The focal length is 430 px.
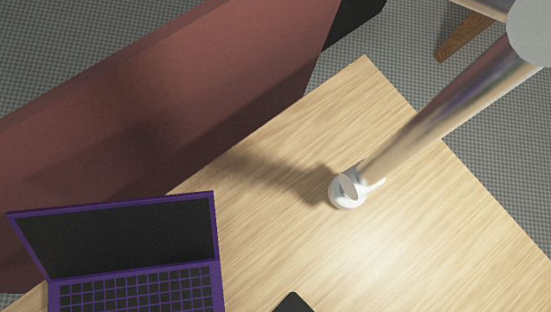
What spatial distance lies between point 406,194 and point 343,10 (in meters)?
0.861

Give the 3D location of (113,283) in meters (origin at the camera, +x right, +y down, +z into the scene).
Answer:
(-0.293, 0.231, 0.777)

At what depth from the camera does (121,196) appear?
105.6 centimetres

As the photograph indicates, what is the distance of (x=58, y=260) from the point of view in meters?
0.729

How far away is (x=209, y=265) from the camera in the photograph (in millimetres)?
806

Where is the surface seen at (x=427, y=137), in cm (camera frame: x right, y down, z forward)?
(18.6, -2.2, 52.1)

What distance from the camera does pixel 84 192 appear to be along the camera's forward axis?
0.889m

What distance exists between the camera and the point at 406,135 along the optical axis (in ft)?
1.816

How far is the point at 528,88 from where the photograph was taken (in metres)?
1.817

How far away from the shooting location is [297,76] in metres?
1.221

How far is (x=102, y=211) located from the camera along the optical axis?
26.34 inches

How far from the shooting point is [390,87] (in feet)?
3.247

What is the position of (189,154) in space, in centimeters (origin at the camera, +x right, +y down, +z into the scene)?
(-22.8, -0.4, 113.8)

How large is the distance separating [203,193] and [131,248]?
17.6cm
